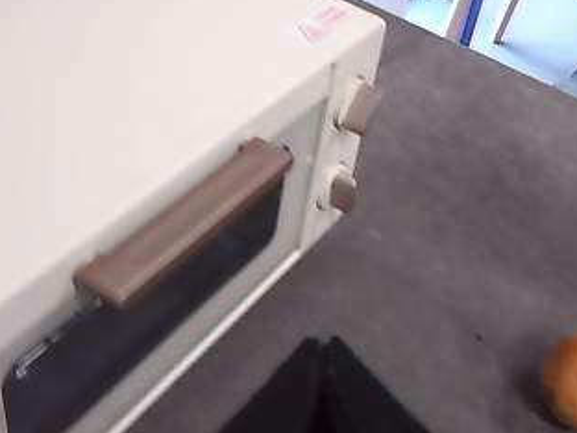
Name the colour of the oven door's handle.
The oven door's handle is brown.
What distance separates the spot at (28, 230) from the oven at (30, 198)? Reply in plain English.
It comes to 2.0 cm.
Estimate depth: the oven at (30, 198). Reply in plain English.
Estimated at 38.0 cm.
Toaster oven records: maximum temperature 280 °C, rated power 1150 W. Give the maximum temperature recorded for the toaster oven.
The toaster oven's recorded maximum temperature is 280 °C.
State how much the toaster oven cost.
The photo can't show what the toaster oven cost.
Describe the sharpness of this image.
Somewhat soft and blurry.
